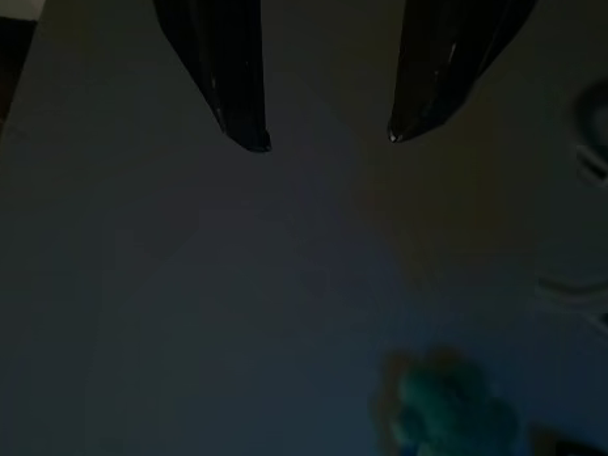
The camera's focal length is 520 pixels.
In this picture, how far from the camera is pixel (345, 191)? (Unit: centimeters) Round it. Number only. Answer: 42
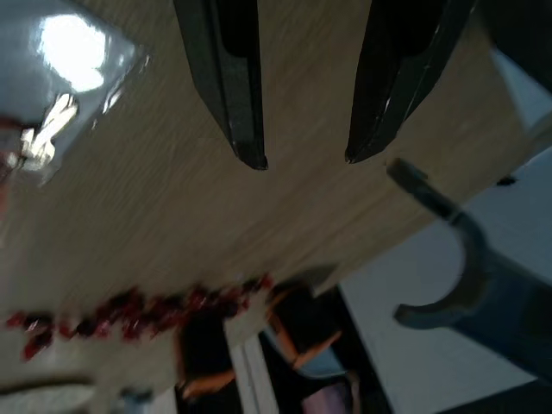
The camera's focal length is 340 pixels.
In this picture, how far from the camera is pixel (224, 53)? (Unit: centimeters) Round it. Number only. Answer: 6
